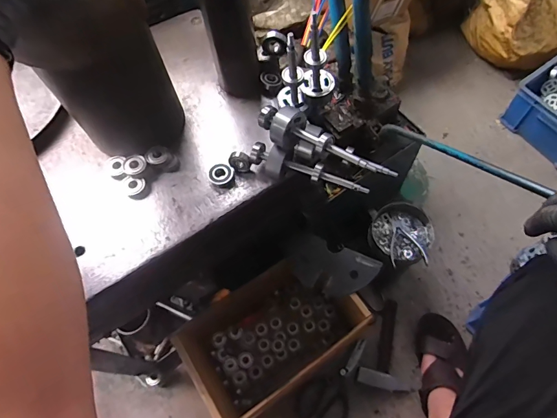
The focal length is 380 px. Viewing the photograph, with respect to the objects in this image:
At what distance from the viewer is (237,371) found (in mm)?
821

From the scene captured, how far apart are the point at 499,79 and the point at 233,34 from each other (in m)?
1.088

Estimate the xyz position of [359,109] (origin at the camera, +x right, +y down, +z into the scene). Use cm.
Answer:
(15.4, -18.7, 69.2)

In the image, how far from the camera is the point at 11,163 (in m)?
0.239

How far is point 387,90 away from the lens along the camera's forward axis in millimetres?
722

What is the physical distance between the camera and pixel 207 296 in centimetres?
88.9

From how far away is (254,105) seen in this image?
61.0cm

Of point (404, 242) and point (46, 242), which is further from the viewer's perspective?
point (404, 242)

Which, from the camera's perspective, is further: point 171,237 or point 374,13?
point 374,13

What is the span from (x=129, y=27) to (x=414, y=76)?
103.6cm

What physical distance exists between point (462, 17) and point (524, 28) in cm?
25.0

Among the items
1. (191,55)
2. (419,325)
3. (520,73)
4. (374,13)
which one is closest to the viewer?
(191,55)

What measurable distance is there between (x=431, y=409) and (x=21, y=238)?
2.618ft

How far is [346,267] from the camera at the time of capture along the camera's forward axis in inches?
28.42

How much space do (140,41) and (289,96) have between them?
0.218 metres

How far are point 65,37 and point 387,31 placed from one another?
35.14 inches

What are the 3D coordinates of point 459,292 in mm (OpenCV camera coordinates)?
(453, 207, 901)

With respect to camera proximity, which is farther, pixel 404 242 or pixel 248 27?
pixel 404 242

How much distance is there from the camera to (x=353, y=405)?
32.05 inches

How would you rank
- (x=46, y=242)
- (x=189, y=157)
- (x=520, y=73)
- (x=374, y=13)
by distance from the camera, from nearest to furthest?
(x=46, y=242), (x=189, y=157), (x=374, y=13), (x=520, y=73)

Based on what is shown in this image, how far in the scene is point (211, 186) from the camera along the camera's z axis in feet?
1.787

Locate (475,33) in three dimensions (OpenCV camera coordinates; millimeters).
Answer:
(676, -602, 1212)

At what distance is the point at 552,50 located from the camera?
1.079 meters
